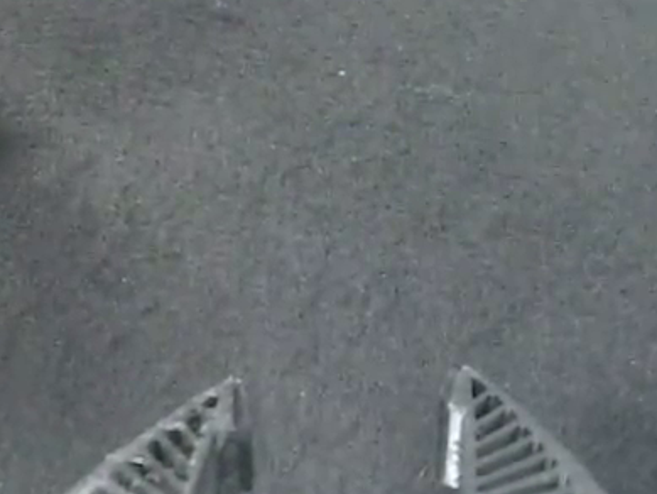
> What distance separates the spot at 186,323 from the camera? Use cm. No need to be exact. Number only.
23
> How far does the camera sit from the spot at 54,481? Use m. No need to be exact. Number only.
0.21
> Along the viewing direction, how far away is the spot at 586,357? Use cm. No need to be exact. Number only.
22
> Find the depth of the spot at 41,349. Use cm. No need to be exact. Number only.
23
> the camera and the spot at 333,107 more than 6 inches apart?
Yes.
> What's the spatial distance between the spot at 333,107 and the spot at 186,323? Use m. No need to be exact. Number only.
0.09
